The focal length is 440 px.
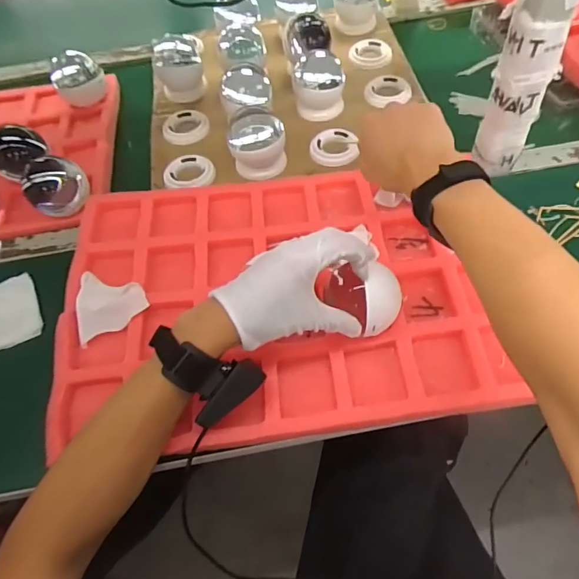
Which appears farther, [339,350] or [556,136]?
[556,136]

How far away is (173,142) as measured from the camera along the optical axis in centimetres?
67.3

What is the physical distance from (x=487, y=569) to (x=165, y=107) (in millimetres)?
790

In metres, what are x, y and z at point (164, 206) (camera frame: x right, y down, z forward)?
(-0.154, -0.101, 0.562)

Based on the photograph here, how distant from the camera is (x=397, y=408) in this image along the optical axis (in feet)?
1.327

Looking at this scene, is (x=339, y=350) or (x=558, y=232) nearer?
(x=339, y=350)

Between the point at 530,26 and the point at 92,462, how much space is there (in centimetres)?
56.3

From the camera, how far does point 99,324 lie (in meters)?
0.456

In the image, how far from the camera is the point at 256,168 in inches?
23.20

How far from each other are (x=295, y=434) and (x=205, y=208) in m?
0.305

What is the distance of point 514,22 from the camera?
0.454 metres

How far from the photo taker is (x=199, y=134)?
69.8cm

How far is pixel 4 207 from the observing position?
23.84 inches

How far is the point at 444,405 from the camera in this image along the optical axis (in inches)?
15.66

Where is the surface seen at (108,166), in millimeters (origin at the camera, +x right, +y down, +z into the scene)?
(-260, -175, 662)

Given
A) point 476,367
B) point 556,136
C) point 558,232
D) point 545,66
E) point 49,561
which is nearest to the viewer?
point 49,561

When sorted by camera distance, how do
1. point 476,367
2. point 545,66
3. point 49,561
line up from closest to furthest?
point 49,561, point 476,367, point 545,66

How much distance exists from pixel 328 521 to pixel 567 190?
1.742ft

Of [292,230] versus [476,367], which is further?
[292,230]

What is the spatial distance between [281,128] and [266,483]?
777mm

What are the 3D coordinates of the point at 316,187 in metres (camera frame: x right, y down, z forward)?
(0.035, -0.128, 0.562)

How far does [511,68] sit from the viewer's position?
1.552ft

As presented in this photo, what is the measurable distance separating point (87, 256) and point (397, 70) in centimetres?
57.3
